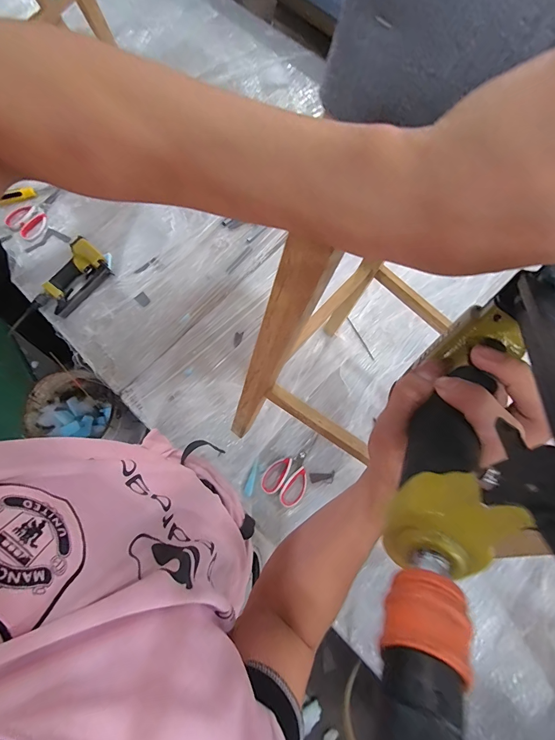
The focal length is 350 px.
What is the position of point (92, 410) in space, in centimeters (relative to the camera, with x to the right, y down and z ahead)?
(-64.0, 14.0, 120.7)

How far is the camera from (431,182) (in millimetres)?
146

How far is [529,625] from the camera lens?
730 millimetres

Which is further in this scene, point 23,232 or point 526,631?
point 23,232

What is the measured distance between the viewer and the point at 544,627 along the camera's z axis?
0.73 metres

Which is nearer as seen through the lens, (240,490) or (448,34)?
(448,34)

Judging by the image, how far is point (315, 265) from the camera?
0.29 m

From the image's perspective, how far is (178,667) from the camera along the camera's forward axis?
21.7 centimetres

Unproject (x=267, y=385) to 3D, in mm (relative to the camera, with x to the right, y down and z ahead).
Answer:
(-14, 23, 505)

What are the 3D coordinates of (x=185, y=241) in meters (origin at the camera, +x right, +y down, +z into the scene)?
(-0.250, -0.351, 0.952)

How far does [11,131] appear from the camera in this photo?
0.559ft

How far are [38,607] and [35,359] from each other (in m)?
1.64

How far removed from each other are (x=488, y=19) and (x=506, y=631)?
38.39 inches

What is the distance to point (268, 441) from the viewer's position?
2.700 feet

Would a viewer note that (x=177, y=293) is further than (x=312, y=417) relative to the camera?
Yes

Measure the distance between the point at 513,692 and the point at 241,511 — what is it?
0.67 metres

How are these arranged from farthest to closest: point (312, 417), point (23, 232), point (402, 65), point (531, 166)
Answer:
point (23, 232) > point (312, 417) > point (402, 65) > point (531, 166)

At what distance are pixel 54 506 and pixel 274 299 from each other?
250 millimetres

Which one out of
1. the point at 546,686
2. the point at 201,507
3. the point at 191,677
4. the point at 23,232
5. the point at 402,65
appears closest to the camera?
the point at 402,65

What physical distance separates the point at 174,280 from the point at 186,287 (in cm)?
3.9

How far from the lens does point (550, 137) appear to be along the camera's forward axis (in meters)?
0.13

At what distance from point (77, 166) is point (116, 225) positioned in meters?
0.93

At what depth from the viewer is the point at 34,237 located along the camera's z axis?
98.1cm
